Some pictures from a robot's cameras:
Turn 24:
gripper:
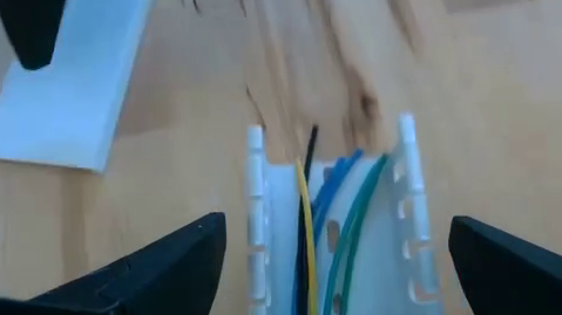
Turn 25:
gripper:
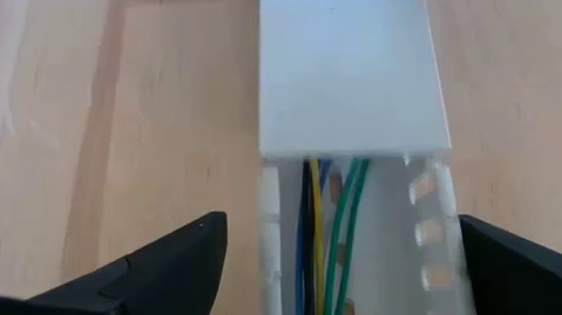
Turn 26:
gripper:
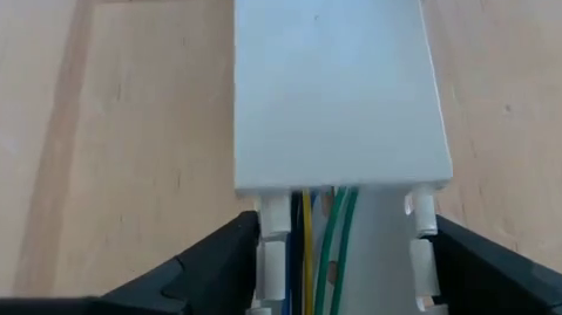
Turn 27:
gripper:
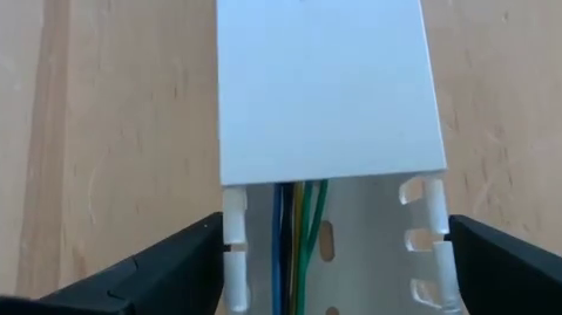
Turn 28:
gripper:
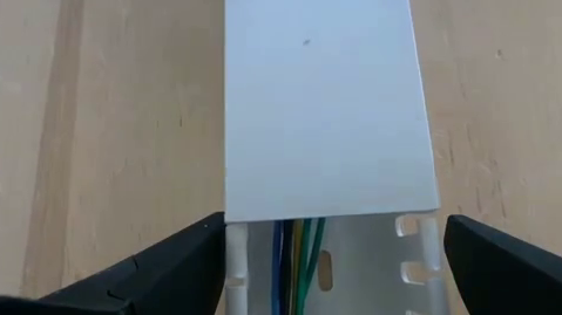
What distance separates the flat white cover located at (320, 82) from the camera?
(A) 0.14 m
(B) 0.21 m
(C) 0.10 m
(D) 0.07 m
C
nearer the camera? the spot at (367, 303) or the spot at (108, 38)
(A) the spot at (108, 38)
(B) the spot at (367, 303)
B
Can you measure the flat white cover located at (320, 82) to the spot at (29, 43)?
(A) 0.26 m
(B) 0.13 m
B
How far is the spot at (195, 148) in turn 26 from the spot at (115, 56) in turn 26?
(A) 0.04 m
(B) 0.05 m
B
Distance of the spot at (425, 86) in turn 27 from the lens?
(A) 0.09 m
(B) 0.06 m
A
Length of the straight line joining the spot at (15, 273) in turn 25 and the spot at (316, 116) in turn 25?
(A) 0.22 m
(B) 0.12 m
B
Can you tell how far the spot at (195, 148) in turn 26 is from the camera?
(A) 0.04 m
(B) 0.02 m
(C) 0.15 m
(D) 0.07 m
C
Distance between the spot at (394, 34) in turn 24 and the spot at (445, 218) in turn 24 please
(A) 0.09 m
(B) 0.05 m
A
